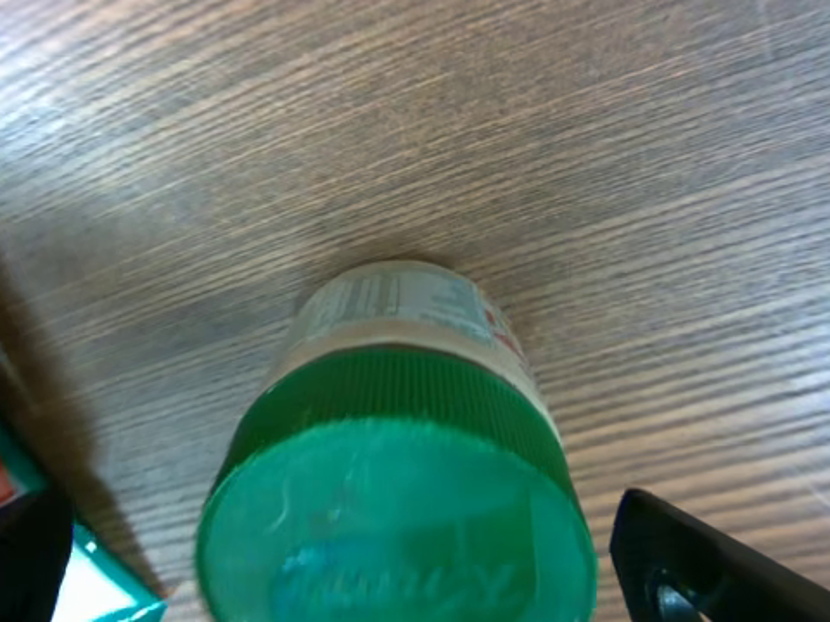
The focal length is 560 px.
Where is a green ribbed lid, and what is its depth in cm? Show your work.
Location: (391, 515)
Opposite edges: (215, 483), (569, 483)
Apparent span = 569 − 215 = 354 px
True span ≈ 5.3 cm
Depth = focal length × true span / apparent span = 560 × 5.3 / 354 = 8.4 cm
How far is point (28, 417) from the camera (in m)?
0.193
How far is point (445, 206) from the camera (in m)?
0.150
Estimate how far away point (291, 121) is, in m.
0.147
